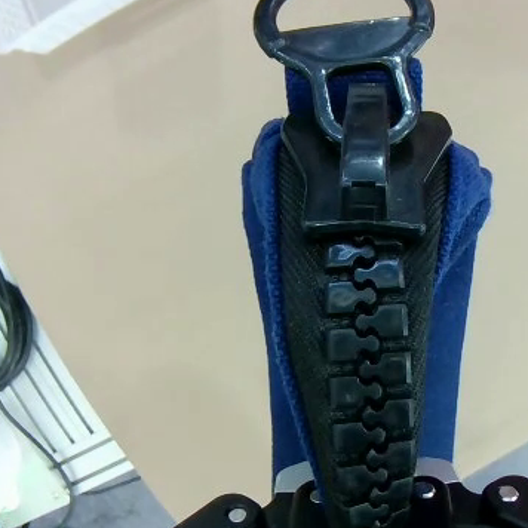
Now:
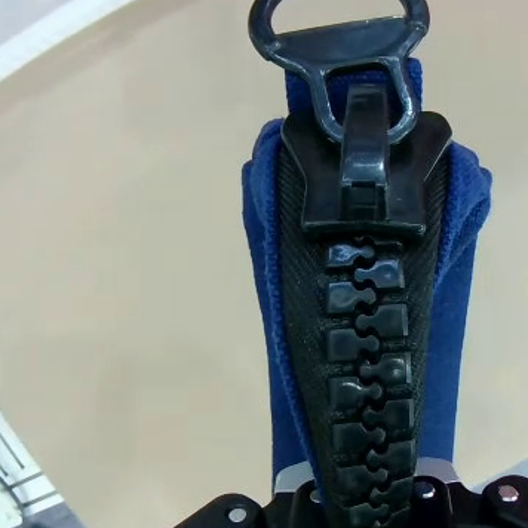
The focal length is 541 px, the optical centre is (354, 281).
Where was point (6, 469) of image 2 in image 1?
[55, 445]
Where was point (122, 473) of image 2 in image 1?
[193, 428]
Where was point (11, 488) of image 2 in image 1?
[59, 465]
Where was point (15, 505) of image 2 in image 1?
[63, 483]
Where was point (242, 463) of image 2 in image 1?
hidden
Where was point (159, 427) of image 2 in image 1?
[235, 376]
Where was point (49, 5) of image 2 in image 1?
out of view
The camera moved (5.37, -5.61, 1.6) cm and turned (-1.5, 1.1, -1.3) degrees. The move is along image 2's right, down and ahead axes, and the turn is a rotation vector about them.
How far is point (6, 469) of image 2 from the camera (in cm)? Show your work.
Match in image 1: (55, 445)
Lens distortion: too large to triangulate
Estimated depth ~ 52.7 cm
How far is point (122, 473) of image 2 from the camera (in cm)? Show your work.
Match in image 1: (193, 428)
Lens distortion: too large to triangulate
Estimated depth ~ 41.8 cm
